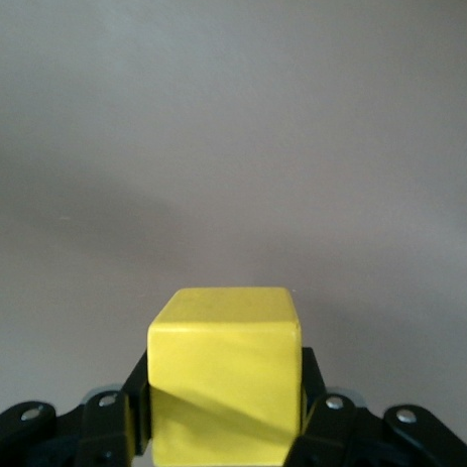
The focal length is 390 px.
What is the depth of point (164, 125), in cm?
30.2
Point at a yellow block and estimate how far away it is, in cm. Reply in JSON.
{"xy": [223, 345], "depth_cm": 13.0}
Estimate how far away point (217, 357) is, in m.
0.130
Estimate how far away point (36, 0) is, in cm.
29.1
